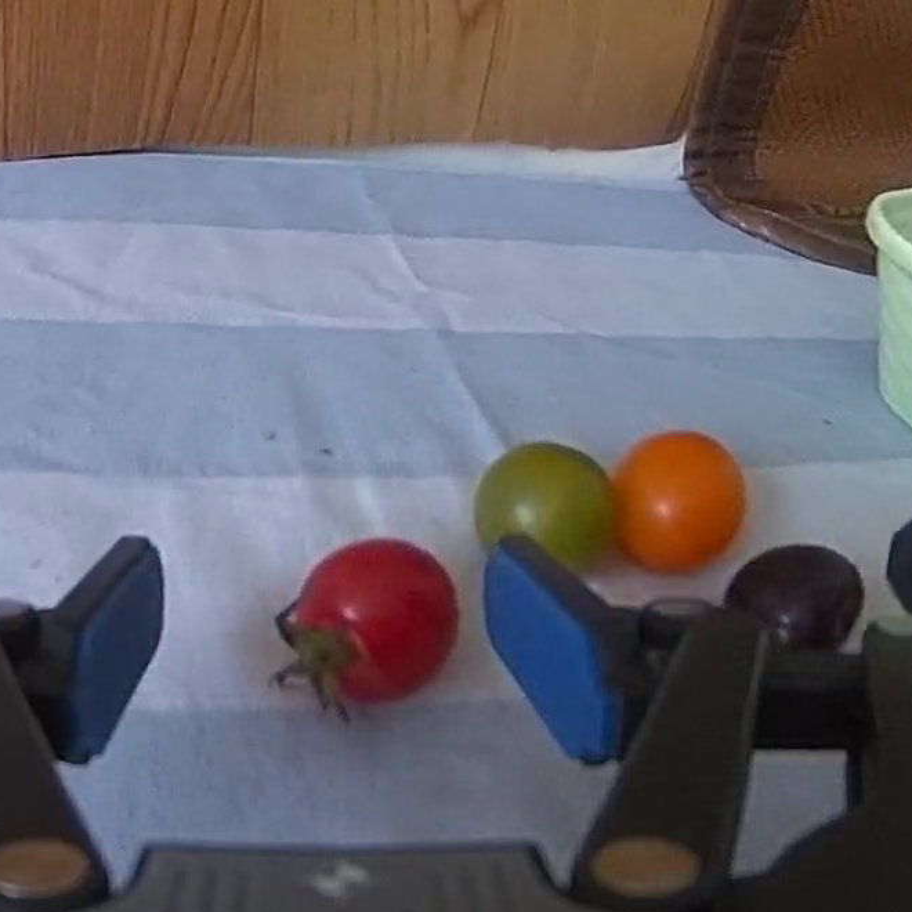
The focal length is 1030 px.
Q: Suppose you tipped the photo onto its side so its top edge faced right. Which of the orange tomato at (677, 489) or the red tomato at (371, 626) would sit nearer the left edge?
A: The red tomato.
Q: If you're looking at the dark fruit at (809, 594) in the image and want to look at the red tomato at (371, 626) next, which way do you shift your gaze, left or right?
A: Left.
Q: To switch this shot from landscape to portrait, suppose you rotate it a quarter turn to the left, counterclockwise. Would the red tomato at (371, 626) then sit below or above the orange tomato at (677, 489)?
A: Below.
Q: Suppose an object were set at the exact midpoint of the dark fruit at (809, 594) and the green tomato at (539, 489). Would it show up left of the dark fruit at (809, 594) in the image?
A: Yes.
